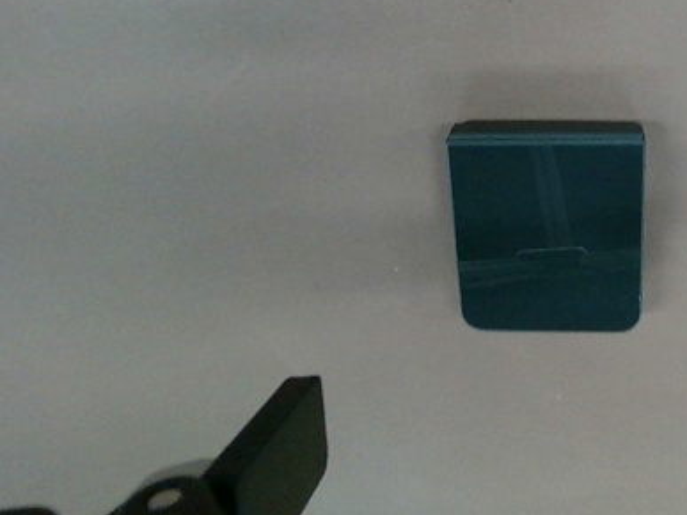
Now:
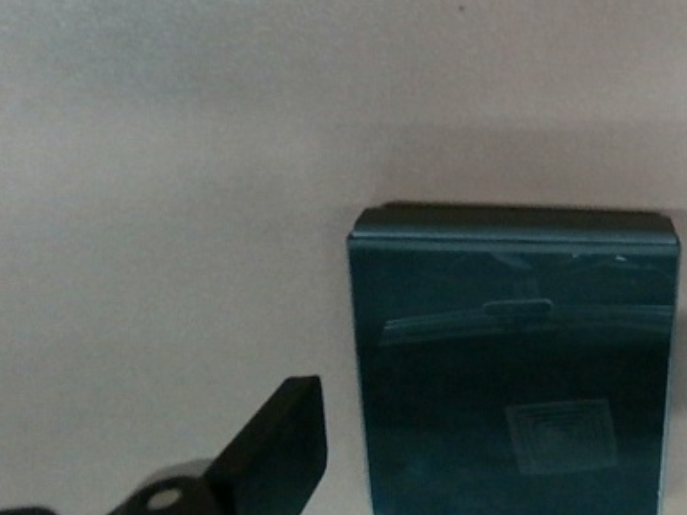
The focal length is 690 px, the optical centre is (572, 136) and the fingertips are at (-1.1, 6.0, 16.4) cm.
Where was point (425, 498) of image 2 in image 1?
[493, 305]
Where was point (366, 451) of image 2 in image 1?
[459, 277]
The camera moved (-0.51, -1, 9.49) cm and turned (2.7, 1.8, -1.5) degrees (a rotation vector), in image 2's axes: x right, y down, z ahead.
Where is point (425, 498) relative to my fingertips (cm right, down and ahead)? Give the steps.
Same point in image 1: (493, 305)
Lens distortion: small
Corrected for the turn = (493, 305) rotated by (-2.7, -1.8, 1.5) degrees = (465, 338)
Disparity in y = 338 - 498 = -160 px
Pixels from centre = 338 - 136 = 202 px
Depth = (focal length × move down - pixels from centre × move ahead) / disparity = (690 × (-1) - 202 × 9.49) / (-160) = (-690 - 1916.98) / (-160) = -2606.98 / (-160) = 16.3 cm
Right of the camera ≈ -3.5 cm
Down from the camera ≈ 8.7 cm
Offset = (right, down, depth) - fingertips = (-3.5, 8.7, 16.3) - (-1.1, 6.0, 16.4) = (-2.4, 2.7, -0.1) cm
If I closed now, would that point be between the fingertips? no
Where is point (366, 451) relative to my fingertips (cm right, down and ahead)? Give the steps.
Same point in image 1: (459, 277)
Lens distortion: small
Corrected for the turn = (459, 277) rotated by (-2.7, -1.8, 1.5) degrees = (431, 309)
Disparity in y = 309 - 451 = -142 px
Pixels from centre = 309 - 136 = 173 px
Depth = (focal length × move down - pixels from centre × move ahead) / disparity = (690 × (-1) - 173 × 9.49) / (-142) = (-690 - 1641.77) / (-142) = -2331.77 / (-142) = 16.4 cm
Right of the camera = (x - centre x) × depth / focal length = (366 - 572) × 16.4 / 690 = -4.9 cm
Down from the camera = (y - centre y) × depth / focal length = (451 - 136) × 16.4 / 690 = 7.5 cm
Offset = (right, down, depth) - fingertips = (-4.9, 7.5, 16.4) - (-1.1, 6.0, 16.4) = (-3.8, 1.5, 0.0) cm
If I closed now, would that point be between the fingertips? maybe
